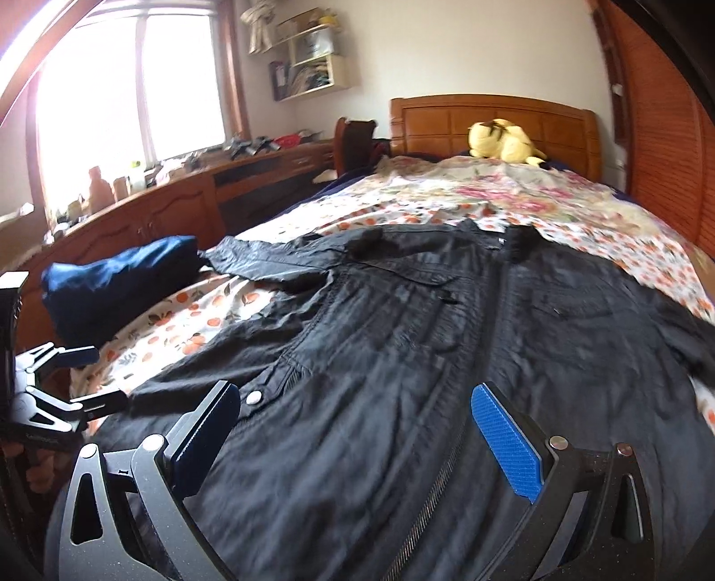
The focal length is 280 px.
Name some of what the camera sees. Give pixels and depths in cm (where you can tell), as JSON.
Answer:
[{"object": "window", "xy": [134, 90]}, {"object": "wooden desk", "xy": [178, 210], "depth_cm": 89.9}, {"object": "jacket", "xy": [447, 339], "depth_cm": 23.0}]

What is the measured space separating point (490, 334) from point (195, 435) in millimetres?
230

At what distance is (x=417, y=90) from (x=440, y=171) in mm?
824

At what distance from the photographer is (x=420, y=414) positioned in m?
0.164

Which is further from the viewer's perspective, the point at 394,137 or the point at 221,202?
the point at 394,137

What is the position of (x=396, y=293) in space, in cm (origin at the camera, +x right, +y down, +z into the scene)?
(3.9, -1.3, 30.0)

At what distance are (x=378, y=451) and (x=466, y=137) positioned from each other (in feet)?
6.195

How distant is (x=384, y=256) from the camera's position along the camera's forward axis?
374 millimetres

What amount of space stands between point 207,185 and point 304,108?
137.5cm

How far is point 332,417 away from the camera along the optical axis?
173mm

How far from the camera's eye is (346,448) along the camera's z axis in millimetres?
147

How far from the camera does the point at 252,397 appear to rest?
0.637 feet

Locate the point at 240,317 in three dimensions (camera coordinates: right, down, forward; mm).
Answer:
(-158, 15, 338)

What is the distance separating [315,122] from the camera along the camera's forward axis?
1.864 m

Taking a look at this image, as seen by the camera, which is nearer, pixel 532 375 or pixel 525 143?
pixel 532 375

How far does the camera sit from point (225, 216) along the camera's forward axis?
3.769ft

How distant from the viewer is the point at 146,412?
0.180 m

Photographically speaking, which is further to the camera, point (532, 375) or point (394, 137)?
point (394, 137)
